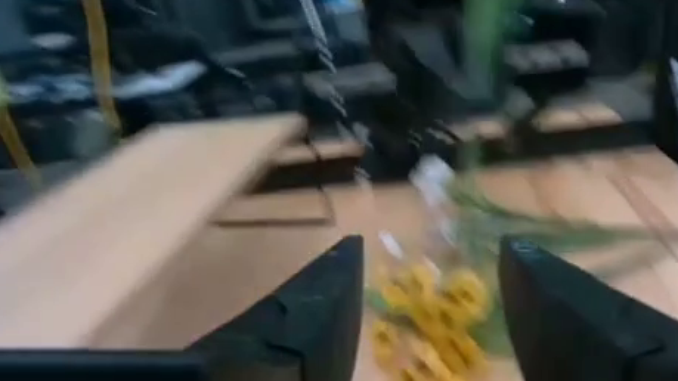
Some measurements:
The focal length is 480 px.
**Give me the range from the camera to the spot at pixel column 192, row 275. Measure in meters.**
~0.566 meters

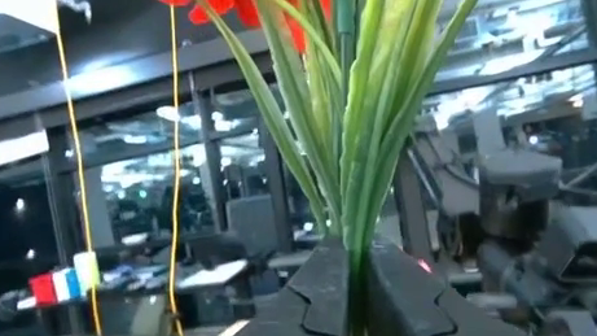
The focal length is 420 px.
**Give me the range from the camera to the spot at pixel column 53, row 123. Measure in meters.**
~3.670 meters

